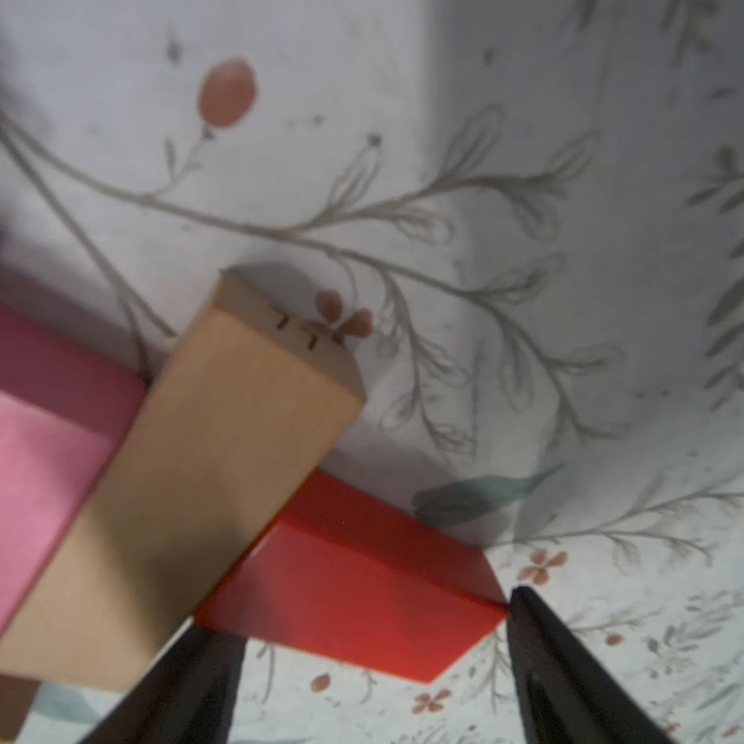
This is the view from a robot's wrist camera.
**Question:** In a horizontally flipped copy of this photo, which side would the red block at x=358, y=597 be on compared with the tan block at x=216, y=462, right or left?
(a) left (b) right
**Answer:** (a) left

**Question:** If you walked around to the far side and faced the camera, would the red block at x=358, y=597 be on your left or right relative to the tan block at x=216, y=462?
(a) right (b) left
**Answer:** (b) left

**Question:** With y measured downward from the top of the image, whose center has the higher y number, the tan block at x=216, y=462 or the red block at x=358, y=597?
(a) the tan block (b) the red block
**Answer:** (b) the red block

